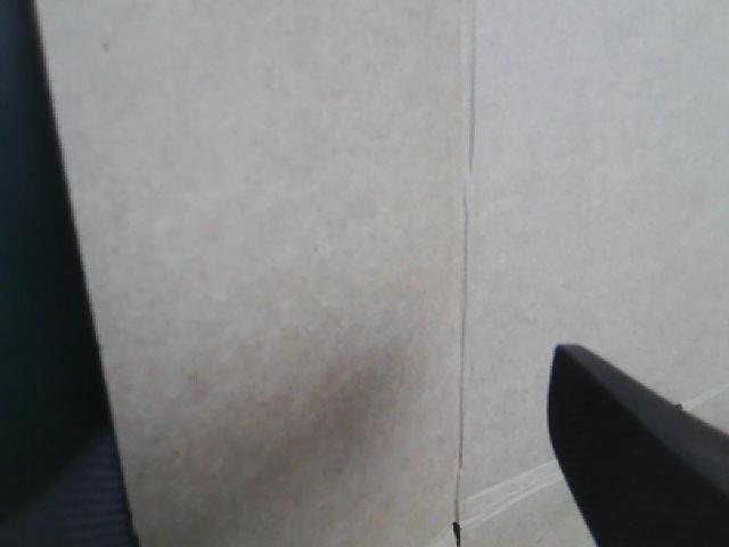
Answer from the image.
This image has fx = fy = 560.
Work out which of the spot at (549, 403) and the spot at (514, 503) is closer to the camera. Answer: spot at (549, 403)
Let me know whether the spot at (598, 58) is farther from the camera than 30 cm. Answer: no
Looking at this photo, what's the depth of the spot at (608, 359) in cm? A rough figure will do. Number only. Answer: 21
